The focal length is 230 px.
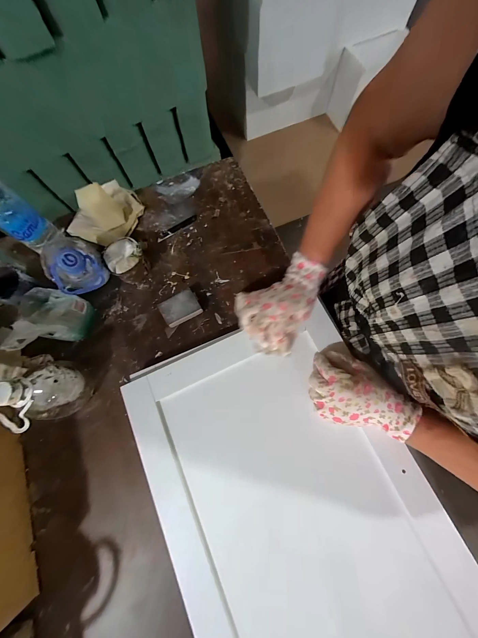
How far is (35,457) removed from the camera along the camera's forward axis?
368mm

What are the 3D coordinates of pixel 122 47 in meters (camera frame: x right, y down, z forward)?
(-0.334, -0.777, 0.650)

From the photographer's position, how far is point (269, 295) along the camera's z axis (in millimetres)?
335

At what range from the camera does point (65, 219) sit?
493 mm

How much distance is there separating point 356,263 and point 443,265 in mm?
101

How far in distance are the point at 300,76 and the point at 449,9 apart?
1.305m

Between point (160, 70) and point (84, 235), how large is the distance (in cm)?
67.7

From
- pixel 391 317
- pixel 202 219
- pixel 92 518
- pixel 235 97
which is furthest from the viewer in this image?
pixel 235 97

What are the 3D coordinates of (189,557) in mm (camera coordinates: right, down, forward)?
(-66, 317, 301)

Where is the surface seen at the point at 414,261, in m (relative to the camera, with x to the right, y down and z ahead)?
(0.140, -0.046, 0.181)

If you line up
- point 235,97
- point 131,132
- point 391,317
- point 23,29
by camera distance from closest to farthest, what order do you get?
point 391,317, point 23,29, point 131,132, point 235,97

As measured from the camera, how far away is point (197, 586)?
29.3 centimetres

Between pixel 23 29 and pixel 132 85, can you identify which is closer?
pixel 23 29

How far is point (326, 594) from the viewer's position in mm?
315

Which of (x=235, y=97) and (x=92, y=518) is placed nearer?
(x=92, y=518)

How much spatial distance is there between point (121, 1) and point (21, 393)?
936 millimetres

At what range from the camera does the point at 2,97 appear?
66.0 centimetres

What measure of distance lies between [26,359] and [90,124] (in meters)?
0.842

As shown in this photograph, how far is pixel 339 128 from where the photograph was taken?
139.6cm

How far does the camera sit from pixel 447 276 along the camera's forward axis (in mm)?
163

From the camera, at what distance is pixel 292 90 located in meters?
1.119

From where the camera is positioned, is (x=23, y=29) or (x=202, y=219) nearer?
(x=202, y=219)

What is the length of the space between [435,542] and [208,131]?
1431mm
